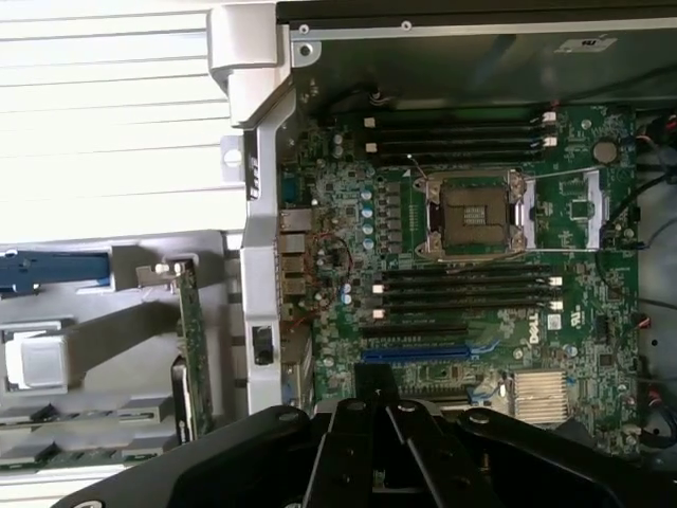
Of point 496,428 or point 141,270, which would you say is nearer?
point 496,428

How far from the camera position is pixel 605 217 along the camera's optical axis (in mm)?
359

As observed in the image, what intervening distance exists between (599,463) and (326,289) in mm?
283

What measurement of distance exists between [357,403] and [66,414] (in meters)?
0.372

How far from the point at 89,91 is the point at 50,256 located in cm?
17.9

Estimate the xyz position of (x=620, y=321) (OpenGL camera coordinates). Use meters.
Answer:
(0.250, -0.055, -0.364)

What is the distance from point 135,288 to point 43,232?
0.329 ft

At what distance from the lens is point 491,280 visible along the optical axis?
1.179 feet

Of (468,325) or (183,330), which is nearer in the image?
(183,330)

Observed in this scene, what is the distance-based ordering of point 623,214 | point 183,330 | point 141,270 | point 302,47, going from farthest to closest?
point 623,214
point 183,330
point 141,270
point 302,47

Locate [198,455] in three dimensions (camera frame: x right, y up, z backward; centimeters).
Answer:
(-2.9, -4.1, -8.6)

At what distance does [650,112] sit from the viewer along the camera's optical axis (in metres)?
0.373

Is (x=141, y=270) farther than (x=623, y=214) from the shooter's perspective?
No

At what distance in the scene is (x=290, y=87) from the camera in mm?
219

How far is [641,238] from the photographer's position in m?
0.376

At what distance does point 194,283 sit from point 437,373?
221 mm

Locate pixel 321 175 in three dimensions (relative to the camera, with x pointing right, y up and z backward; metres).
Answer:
(-0.015, 0.072, -0.359)

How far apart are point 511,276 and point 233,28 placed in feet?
0.937

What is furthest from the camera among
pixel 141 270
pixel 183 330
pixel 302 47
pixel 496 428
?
pixel 183 330

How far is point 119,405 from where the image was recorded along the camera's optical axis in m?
0.373

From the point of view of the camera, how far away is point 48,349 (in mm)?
231

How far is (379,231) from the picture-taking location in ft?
1.178

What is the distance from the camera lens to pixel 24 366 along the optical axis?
9.13 inches
